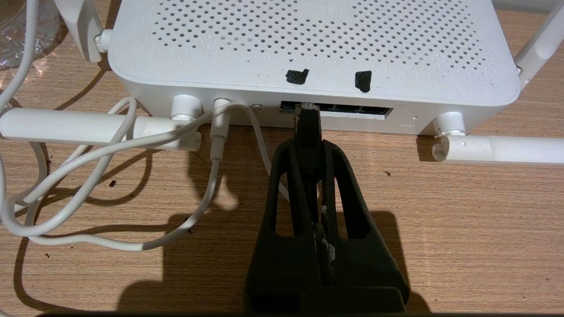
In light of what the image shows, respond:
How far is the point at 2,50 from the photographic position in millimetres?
159

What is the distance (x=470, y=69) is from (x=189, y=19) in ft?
0.466

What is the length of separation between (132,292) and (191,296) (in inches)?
1.02

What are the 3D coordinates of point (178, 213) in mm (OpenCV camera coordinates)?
(-51, 27, 141)

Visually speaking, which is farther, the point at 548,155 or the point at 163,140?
the point at 548,155

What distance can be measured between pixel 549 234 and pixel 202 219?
0.626ft

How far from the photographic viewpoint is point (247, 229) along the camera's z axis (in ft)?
0.464

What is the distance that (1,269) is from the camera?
0.413ft

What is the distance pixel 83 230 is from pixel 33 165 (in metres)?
0.044

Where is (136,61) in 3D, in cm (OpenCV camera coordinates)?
(-6.7, -4.4, 13.2)

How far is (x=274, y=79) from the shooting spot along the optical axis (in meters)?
0.134

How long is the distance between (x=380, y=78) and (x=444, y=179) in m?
0.072

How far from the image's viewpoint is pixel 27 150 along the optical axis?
146 mm

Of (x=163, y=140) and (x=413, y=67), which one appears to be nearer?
(x=163, y=140)

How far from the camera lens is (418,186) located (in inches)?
6.32

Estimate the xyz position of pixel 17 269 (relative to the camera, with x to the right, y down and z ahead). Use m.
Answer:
(-0.117, 0.049, 0.127)

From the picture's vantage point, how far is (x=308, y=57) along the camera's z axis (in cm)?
13.9

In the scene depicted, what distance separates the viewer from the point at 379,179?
160 millimetres

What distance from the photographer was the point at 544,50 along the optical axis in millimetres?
151

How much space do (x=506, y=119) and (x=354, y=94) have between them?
0.120 meters
